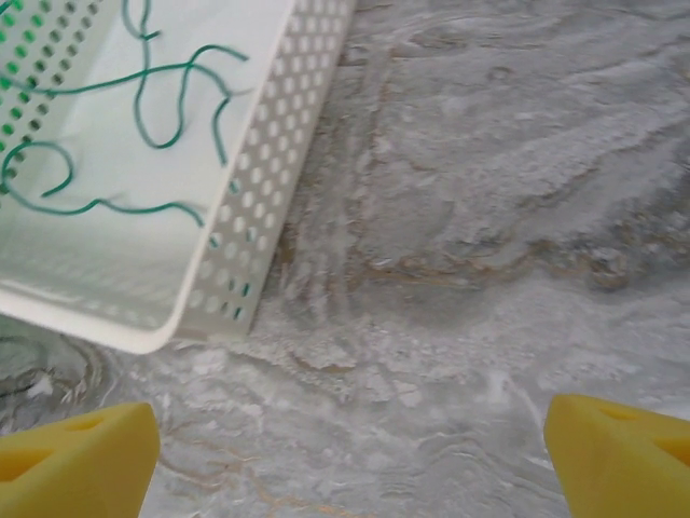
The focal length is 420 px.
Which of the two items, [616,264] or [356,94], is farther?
[356,94]

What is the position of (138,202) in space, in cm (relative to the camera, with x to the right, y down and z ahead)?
(-15.5, -4.3, 31.2)

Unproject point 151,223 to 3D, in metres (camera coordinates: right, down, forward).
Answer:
(-0.141, -0.026, 0.303)

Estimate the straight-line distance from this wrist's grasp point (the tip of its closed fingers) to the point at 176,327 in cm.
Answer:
11.6

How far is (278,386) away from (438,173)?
0.161 metres

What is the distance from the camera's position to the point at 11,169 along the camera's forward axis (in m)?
0.330

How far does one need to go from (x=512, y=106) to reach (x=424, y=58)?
0.234 feet

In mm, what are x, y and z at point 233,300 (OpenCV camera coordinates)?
(-62, 23, 232)

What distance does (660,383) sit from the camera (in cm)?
19.9

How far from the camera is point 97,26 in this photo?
371mm

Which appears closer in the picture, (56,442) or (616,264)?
(56,442)

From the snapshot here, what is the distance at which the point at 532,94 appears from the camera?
260 millimetres

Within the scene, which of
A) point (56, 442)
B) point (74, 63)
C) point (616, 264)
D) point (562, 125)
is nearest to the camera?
point (56, 442)

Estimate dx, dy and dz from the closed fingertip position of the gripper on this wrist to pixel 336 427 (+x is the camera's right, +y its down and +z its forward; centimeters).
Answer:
(-0.6, 5.7, 13.8)

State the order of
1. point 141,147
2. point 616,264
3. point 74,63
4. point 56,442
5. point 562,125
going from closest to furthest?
point 56,442 → point 616,264 → point 562,125 → point 141,147 → point 74,63

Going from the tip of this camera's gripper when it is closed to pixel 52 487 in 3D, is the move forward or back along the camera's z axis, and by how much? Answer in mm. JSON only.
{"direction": "back", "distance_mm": 30}

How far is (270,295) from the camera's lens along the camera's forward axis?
10.45 inches

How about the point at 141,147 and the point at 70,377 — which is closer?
the point at 70,377

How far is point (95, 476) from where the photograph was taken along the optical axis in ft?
0.240

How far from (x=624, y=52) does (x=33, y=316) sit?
35.9 centimetres

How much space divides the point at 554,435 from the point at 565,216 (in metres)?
0.173

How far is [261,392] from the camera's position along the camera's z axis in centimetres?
24.8

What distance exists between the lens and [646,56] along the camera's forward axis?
248 mm

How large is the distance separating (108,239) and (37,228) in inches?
2.89

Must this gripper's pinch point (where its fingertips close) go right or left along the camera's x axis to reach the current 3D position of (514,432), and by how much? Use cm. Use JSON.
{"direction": "right", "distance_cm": 8.3}

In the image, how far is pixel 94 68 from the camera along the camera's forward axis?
1.213ft

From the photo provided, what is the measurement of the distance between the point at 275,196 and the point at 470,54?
16.2 centimetres
